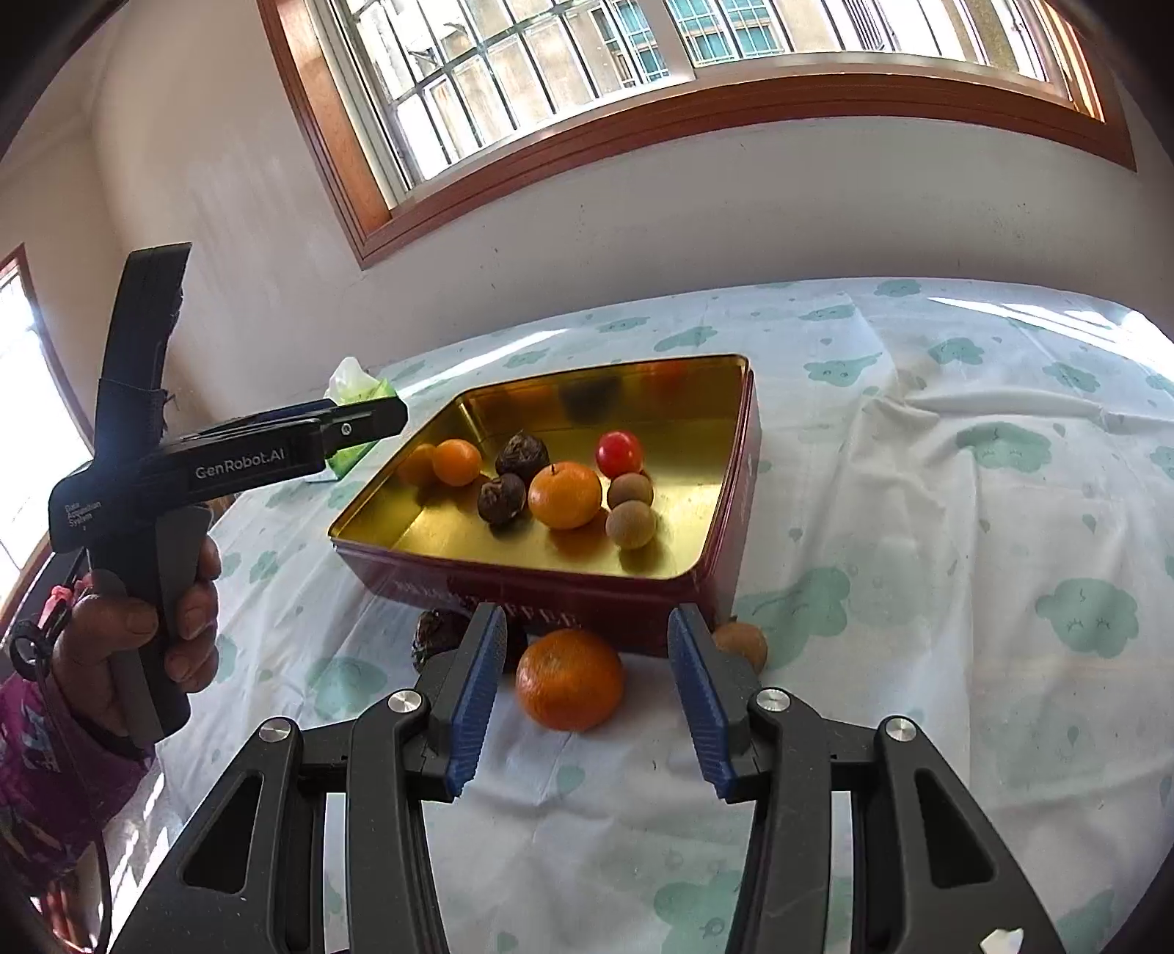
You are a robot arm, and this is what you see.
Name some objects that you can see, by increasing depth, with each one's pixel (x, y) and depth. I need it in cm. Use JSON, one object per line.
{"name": "brown longan fruit", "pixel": [748, 641], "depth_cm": 14.9}
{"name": "orange tangerine", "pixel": [571, 680], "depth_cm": 15.1}
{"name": "dark dried mushroom", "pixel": [437, 631], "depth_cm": 19.8}
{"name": "brown longan fruit", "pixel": [632, 525], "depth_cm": 22.0}
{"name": "brown longan fruit", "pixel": [626, 487], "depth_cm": 23.8}
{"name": "orange tangerine", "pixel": [563, 495], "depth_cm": 24.2}
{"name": "red cherry tomato", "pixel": [618, 453], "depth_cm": 26.3}
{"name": "dark dried mushroom", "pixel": [500, 500], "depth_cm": 27.6}
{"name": "red metal tin box", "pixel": [695, 420], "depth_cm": 29.8}
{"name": "dark dried mushroom", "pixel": [524, 455], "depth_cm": 30.3}
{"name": "orange tangerine", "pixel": [457, 463], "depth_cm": 32.2}

